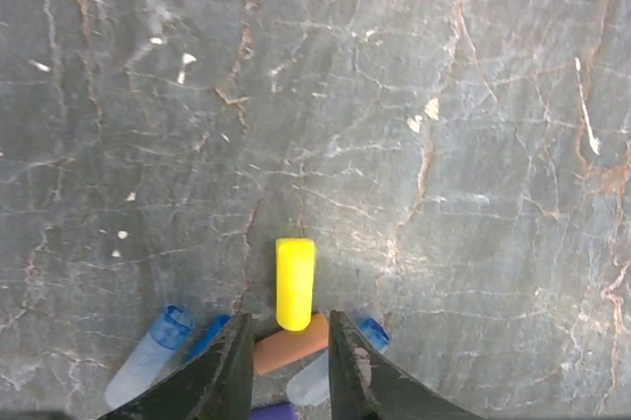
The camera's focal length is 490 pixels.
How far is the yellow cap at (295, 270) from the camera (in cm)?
17.6
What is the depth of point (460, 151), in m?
0.17
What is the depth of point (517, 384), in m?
0.20
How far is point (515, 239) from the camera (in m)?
0.18
